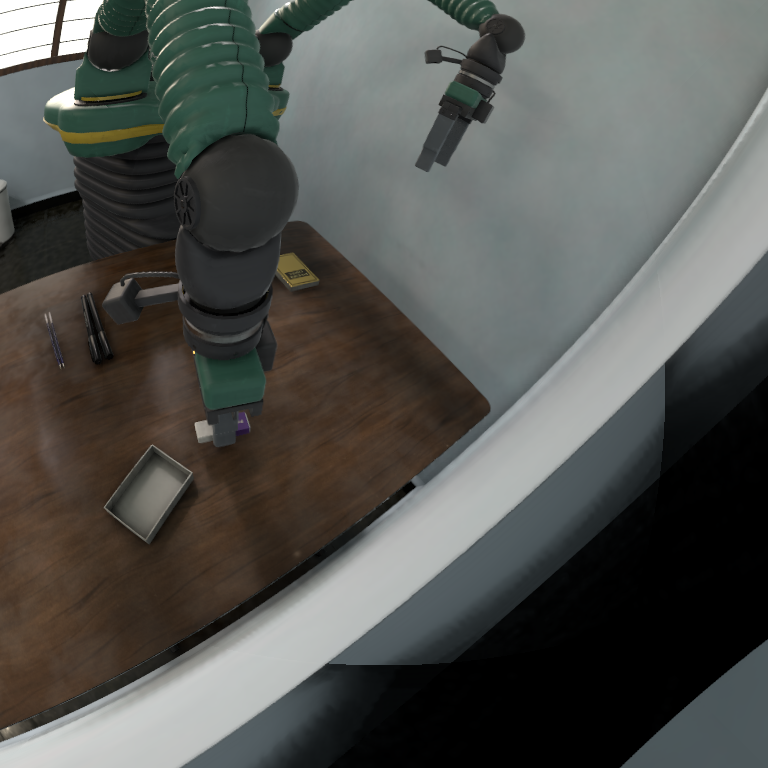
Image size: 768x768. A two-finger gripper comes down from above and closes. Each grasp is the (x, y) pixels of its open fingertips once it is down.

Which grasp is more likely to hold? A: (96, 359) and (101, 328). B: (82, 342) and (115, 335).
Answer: B

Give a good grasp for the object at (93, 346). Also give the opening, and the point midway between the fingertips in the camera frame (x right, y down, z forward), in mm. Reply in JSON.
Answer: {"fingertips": [[81, 331], [107, 321]], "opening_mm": 45, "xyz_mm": [-421, -83, 397]}

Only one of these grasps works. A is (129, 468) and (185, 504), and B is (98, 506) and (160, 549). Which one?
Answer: A

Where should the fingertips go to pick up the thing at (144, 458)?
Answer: [[123, 474], [180, 515]]

